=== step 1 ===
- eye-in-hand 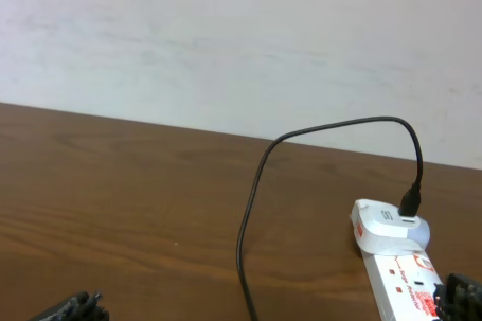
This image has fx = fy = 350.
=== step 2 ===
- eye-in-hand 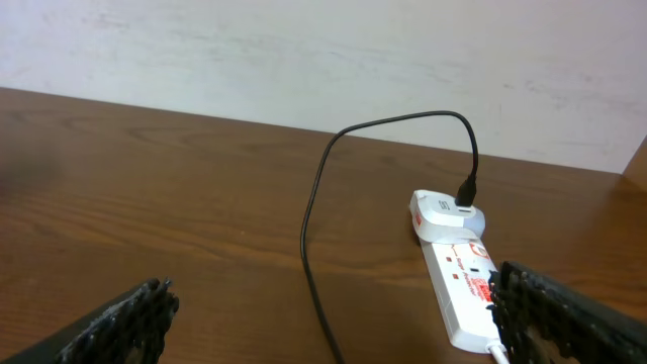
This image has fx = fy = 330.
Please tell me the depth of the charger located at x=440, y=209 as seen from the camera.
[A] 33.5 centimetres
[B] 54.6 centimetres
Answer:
[A] 33.5 centimetres
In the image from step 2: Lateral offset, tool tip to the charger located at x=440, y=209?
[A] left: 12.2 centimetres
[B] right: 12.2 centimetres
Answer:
[B] right: 12.2 centimetres
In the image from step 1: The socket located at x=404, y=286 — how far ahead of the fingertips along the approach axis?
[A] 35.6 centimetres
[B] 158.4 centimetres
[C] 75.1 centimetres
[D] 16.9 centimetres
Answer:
[D] 16.9 centimetres
